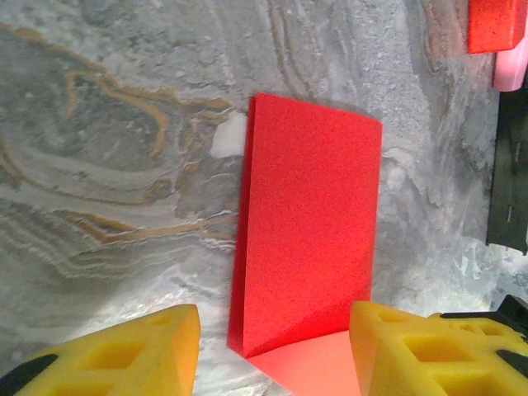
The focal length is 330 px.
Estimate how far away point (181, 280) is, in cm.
11.4
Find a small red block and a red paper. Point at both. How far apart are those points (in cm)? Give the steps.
Small red block: at (497, 21), depth ≈ 22.6 cm
Red paper: at (307, 226), depth ≈ 14.7 cm
Difference across the image ≈ 20.0 cm
Depth difference = 22.6 − 14.7 = 7.9 cm
Straight-line distance = √(difference across the image² + depth difference²) = √(20.0² + 7.9²) = 21.5 cm
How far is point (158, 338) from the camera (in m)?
0.070
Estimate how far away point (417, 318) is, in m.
0.077
